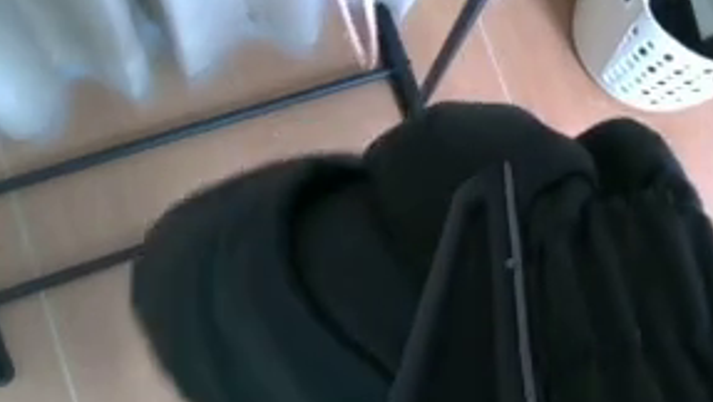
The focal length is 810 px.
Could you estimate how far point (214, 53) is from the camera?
1.37m

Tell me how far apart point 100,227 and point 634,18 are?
35.25 inches

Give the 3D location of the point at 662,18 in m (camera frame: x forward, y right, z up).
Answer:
(1.538, 0.597, 0.359)

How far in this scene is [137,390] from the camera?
1315 millimetres

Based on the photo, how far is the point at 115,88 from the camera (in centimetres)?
136.7

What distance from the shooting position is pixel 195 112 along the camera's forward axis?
1.42m

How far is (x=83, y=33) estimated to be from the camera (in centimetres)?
118.9

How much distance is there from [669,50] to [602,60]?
0.18 metres

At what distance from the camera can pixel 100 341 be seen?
1327mm

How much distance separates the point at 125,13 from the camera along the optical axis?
1.12 metres

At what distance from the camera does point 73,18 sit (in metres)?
1.15

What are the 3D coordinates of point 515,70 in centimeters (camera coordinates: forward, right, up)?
(149.3, 29.7, 24.2)

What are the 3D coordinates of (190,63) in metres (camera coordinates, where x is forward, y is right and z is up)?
(1.303, -0.245, 0.210)

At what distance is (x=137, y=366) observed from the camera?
1.32 meters

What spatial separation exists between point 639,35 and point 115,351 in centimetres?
95.2
